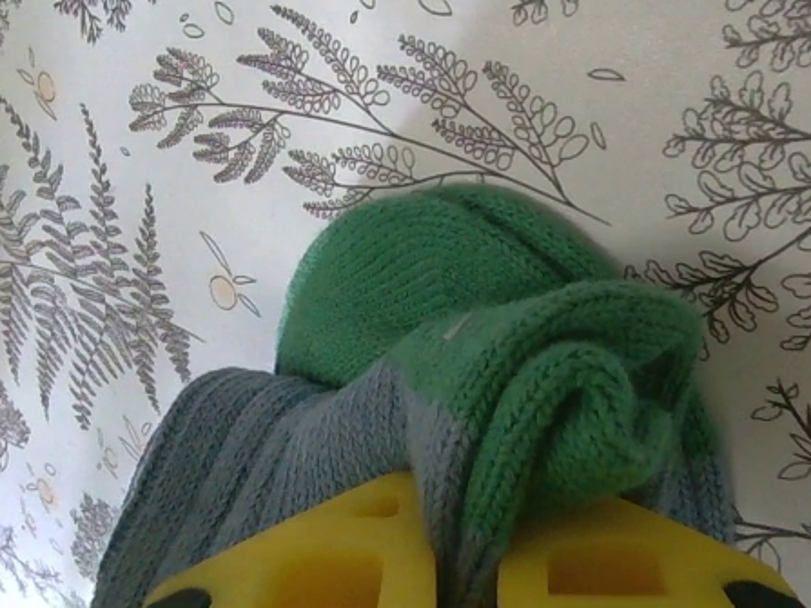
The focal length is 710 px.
If the picture were rotated 90 degrees clockwise, would the grey-green sock at pixel (488, 345) appear above or below the grey-blue sock at pixel (327, 434)? below
If you packed items into a bag while scanning the picture left to right, would the grey-blue sock at pixel (327, 434) go in after the grey-green sock at pixel (488, 345)? no
